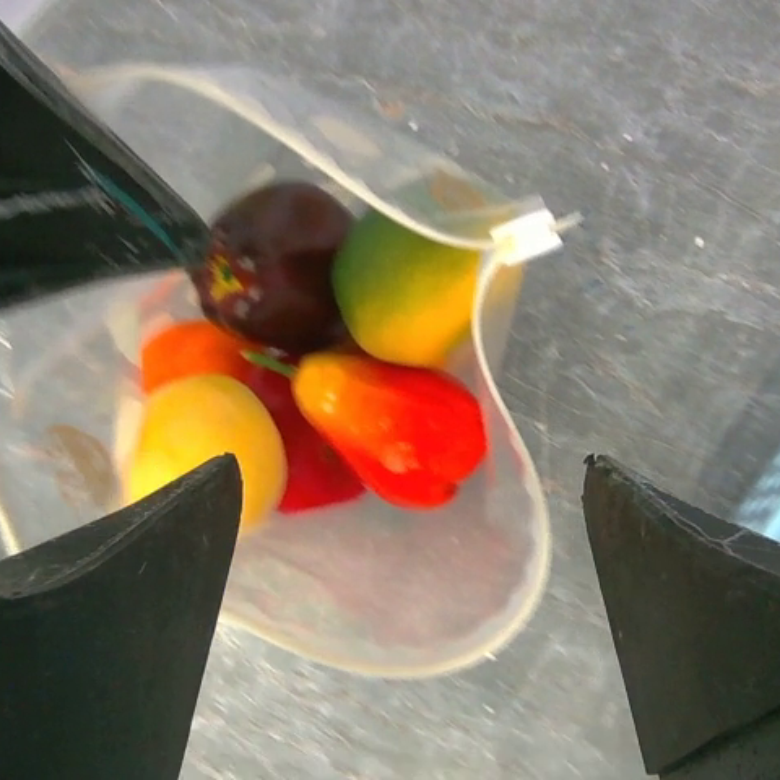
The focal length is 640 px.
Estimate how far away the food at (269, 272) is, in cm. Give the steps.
Real span ≈ 6.6 cm
Edges: (265, 343), (276, 184)
Span in the image = √((276 - 265)² + (343 - 184)²) = 159 px
Distance = focal length · real span / span in the image = 640 · 6.6 / 159 = 26.6 cm
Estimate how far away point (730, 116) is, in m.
0.382
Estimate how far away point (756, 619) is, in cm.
7.4
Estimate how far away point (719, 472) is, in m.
0.340
